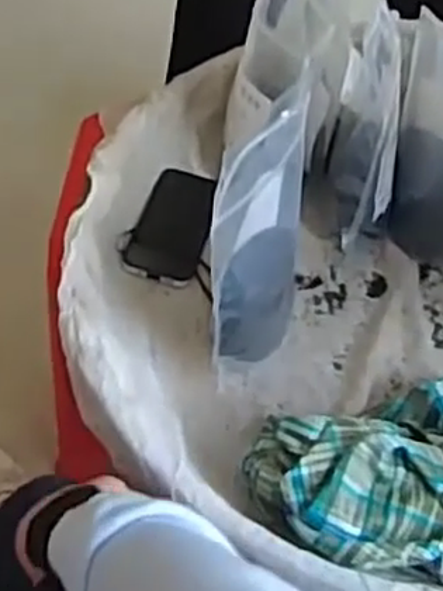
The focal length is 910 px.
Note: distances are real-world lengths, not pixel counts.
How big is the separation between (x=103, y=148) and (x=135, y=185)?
53mm

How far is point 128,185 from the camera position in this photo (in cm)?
95.7

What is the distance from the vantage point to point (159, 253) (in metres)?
0.938

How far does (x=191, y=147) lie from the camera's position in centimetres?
100.8

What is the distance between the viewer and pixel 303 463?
0.698m

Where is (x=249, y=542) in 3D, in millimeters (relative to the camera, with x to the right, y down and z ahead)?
(21, 187, 689)

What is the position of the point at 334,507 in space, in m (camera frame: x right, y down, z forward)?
(0.084, 0.159, 0.686)

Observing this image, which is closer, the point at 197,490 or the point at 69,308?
the point at 197,490

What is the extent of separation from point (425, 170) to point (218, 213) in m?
0.290

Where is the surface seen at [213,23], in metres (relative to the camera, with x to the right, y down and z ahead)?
(-0.013, -0.407, 1.357)

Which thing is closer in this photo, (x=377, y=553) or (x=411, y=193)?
(x=377, y=553)

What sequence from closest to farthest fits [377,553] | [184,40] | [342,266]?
[377,553]
[342,266]
[184,40]

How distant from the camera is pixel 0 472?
121.9 centimetres

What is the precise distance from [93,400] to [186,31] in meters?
0.799

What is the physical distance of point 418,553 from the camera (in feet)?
2.201

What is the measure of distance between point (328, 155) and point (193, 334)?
0.772 feet

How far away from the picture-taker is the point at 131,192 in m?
0.964

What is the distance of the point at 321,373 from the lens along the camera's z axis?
2.857ft

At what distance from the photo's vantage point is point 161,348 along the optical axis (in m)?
0.878

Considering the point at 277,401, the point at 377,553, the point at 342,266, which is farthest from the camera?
the point at 342,266

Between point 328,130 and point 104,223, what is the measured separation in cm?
24.2

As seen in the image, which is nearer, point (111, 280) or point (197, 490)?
point (197, 490)

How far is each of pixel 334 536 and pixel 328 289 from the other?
31.8 cm
